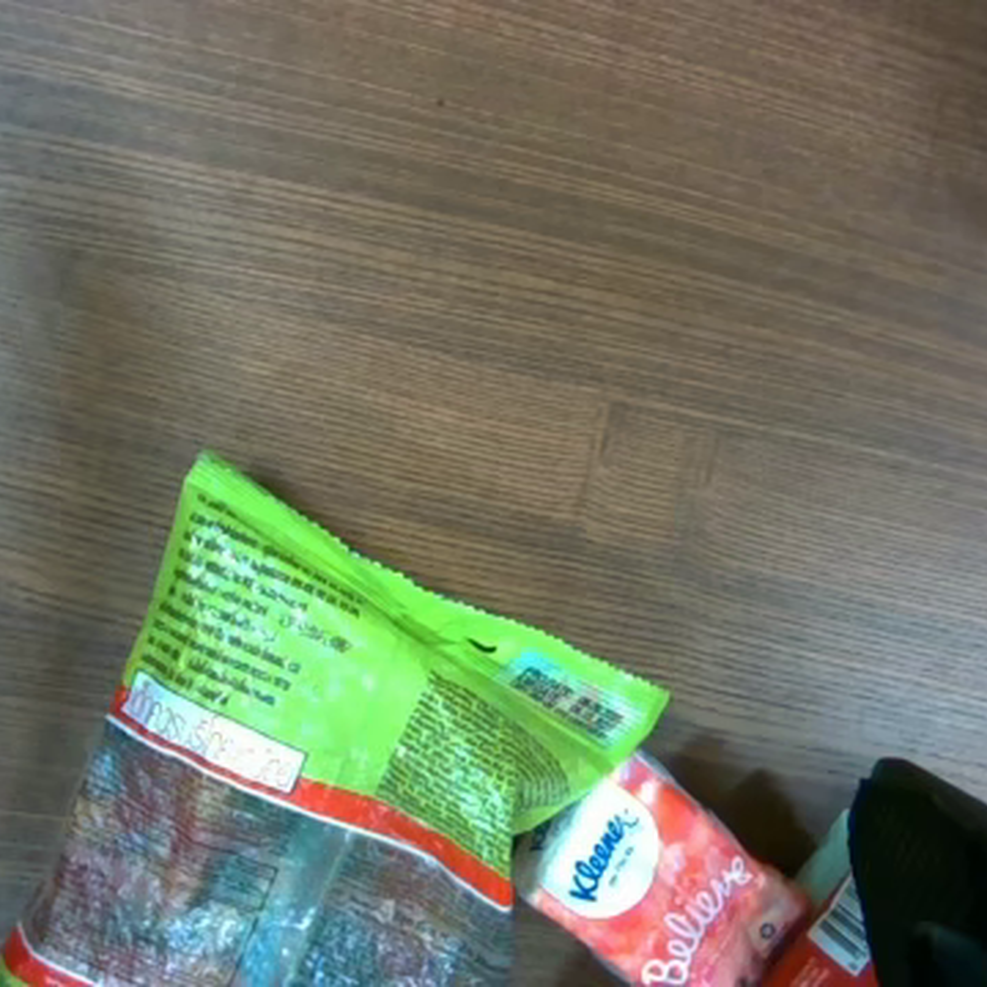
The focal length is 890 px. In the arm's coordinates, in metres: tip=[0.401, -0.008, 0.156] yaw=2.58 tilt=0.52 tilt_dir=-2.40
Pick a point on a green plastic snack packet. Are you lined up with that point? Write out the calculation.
Green plastic snack packet: at (360, 727)
Spot straight below the gripper: (331, 651)
Gap right in the image ≈ 0.007 m
Gap up in the image ≈ -0.019 m
Image right, in the arm's axes = (cos(yaw), sin(yaw)) = (cos(2.58), sin(2.58)) = (-0.846, 0.533)
Image up, in the arm's axes = (-sin(yaw), cos(yaw)) = (-0.533, -0.846)
Move = gap right × image right + gap up × image up = 0.007 × (-0.846, 0.533) + (-0.019) × (-0.533, -0.846) = (0.004, 0.020) m
Goal = tip + move = (0.401, -0.008) + (0.004, 0.020) = (0.405, 0.012) m
Distance to move = √(0.004² + 0.020²) = 0.02040 m
Lined up (within 0.02 m)? 0.02040 ≥ 0.02, so no
